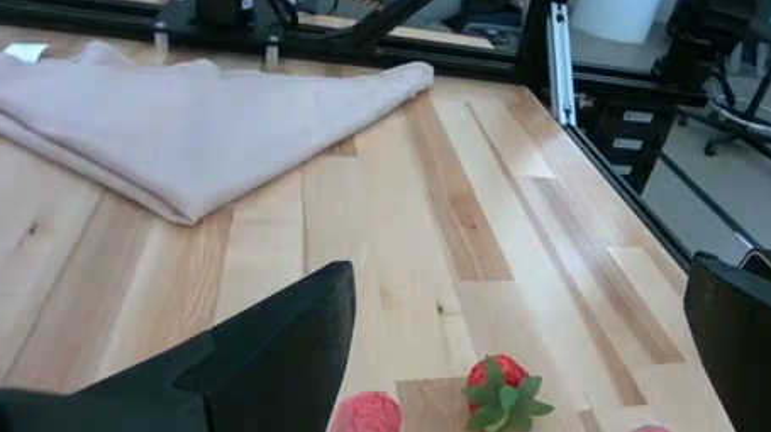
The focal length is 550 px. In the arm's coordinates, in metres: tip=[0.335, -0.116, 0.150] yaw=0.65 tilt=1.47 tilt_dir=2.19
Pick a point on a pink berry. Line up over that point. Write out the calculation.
Pink berry: at (370, 427)
Where the gripper would land: below the image
Error right in the image ≈ -0.021 m
Error up in the image ≈ 0.068 m
Image right, in the arm's axes = (cos(yaw), sin(yaw)) = (cos(0.65), sin(0.65)) = (0.796, 0.605)
Image up, in the arm's axes = (-sin(yaw), cos(yaw)) = (-0.605, 0.796)
Move = error right × image right + error up × image up = -0.021 × (0.796, 0.605) + 0.068 × (-0.605, 0.796) = (-0.058, 0.041) m
New position = tip + move = (0.335, -0.116) + (-0.058, 0.041) = (0.277, -0.075) m
Distance to move = √((-0.058)² + 0.041²) = 0.071 m
Already lined up (within 0.02 m)? 0.071 ≥ 0.02, so no
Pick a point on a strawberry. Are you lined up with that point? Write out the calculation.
Strawberry: at (500, 388)
Where the gripper would land: below the image
Error right in the image ≈ 0.032 m
Error up in the image ≈ 0.092 m
Image right, in the arm's axes = (cos(yaw), sin(yaw)) = (cos(0.65), sin(0.65)) = (0.796, 0.605)
Image up, in the arm's axes = (-sin(yaw), cos(yaw)) = (-0.605, 0.796)
Move = error right × image right + error up × image up = 0.032 × (0.796, 0.605) + 0.092 × (-0.605, 0.796) = (-0.030, 0.093) m
New position = tip + move = (0.335, -0.116) + (-0.030, 0.093) = (0.305, -0.023) m
Distance to move = √((-0.030)² + 0.093²) = 0.098 m
Lined up (within 0.02 m)? 0.098 ≥ 0.02, so no
